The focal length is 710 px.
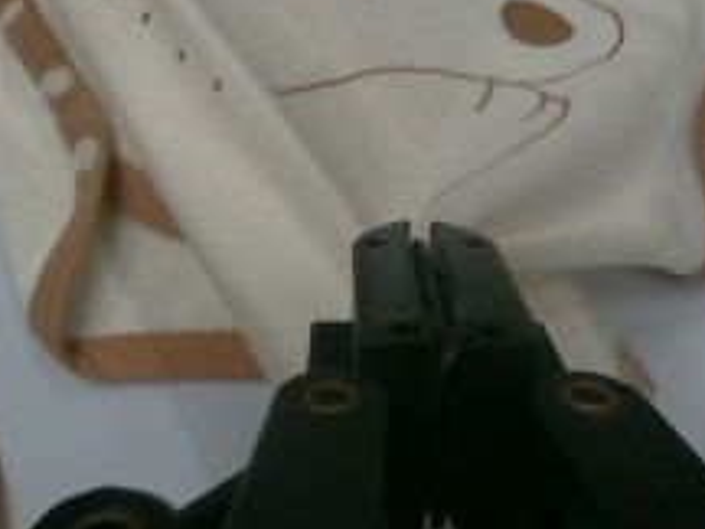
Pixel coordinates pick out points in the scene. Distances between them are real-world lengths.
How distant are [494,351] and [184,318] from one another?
100mm

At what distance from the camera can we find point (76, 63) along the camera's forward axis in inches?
7.29

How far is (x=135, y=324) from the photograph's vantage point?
16.0 centimetres

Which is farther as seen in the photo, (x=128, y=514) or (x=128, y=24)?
(x=128, y=24)

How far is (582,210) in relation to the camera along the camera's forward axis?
157 millimetres

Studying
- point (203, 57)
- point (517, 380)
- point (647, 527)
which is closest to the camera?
point (647, 527)

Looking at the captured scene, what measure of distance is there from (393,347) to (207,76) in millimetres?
101

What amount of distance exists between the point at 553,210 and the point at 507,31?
64 millimetres

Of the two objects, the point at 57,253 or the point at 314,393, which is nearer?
the point at 314,393

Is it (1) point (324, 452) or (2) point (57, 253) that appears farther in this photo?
(2) point (57, 253)

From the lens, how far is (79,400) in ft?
0.505

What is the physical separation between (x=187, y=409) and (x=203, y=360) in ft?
0.036

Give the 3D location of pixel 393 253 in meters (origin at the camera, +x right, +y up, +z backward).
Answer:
(0.006, 0.002, -0.099)

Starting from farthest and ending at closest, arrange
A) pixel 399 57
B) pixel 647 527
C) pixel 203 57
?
pixel 399 57
pixel 203 57
pixel 647 527

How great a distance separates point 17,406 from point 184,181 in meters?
0.061

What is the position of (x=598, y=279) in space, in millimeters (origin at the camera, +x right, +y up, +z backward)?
(59, -3, -170)

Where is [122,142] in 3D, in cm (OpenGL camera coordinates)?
(-5.8, 3.1, -17.6)

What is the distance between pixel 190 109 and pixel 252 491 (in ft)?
0.373

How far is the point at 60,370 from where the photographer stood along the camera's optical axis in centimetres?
15.6

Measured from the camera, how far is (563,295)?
15.9 cm

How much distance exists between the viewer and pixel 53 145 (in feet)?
0.584

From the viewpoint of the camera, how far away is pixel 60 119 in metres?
0.180

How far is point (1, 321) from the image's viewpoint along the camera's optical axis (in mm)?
161
